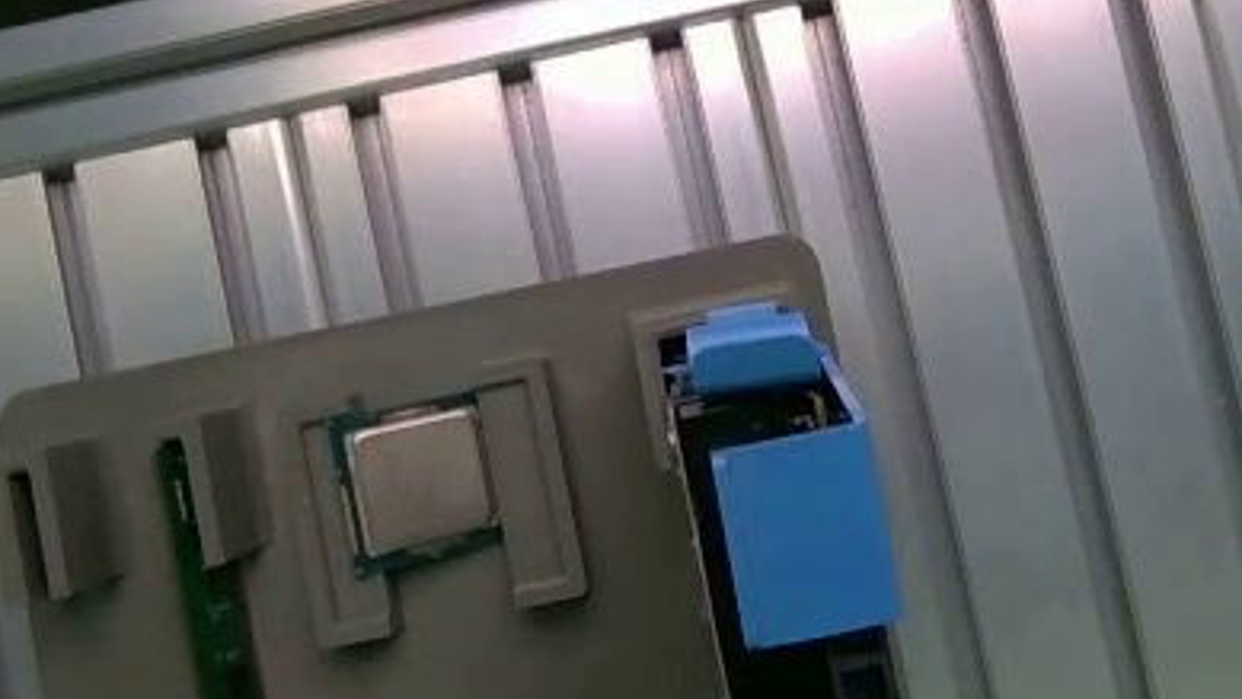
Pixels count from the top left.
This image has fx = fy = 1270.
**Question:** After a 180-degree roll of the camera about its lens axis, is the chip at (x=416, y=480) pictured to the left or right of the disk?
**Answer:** right

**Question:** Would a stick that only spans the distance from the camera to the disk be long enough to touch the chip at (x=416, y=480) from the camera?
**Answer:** no

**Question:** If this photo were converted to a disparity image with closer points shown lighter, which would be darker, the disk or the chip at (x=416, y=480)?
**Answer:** the chip

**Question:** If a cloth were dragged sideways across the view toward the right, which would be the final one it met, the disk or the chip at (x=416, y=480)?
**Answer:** the disk

